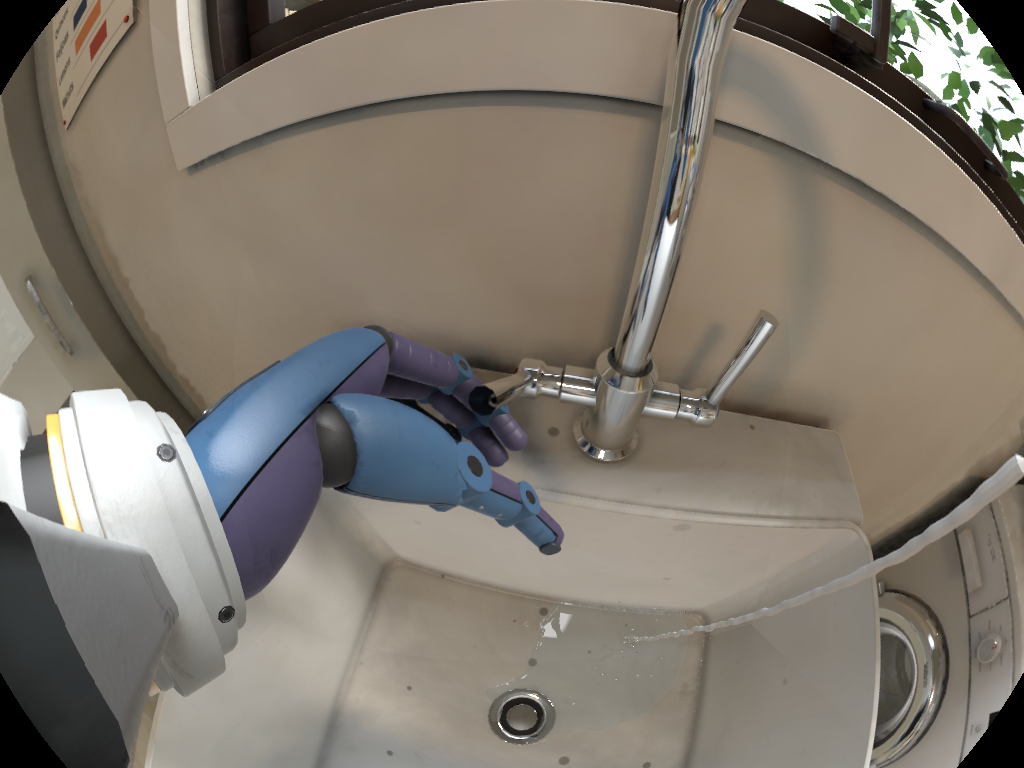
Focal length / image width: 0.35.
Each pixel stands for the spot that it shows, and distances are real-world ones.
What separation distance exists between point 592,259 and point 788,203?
0.15m

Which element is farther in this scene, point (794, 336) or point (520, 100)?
point (794, 336)

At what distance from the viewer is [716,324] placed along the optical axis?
25.0 centimetres

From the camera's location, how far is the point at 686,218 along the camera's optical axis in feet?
0.44

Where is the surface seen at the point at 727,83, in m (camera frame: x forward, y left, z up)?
(0.117, -0.117, 0.163)

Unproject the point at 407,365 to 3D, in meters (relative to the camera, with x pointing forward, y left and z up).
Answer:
(0.143, 0.043, 0.008)

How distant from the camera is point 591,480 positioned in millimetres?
248

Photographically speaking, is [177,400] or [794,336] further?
[177,400]

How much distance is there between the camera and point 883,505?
370mm

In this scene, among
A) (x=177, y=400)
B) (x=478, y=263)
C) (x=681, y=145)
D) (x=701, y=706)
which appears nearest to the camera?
(x=681, y=145)

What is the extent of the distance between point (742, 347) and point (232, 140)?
1.399 ft

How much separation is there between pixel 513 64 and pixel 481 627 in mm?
593

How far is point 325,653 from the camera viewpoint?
1.026ft

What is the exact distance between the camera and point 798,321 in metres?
0.22

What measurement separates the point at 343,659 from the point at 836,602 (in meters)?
0.59

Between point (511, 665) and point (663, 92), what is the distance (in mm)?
603

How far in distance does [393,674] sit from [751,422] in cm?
54.5

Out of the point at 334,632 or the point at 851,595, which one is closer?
the point at 851,595

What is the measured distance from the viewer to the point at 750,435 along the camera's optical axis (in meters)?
0.27

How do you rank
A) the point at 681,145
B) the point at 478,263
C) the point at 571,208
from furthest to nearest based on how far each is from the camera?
the point at 478,263, the point at 571,208, the point at 681,145

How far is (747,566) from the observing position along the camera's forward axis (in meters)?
0.27

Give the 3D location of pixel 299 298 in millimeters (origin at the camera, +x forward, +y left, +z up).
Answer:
(336, 235, 95)

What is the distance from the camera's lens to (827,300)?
0.653 ft
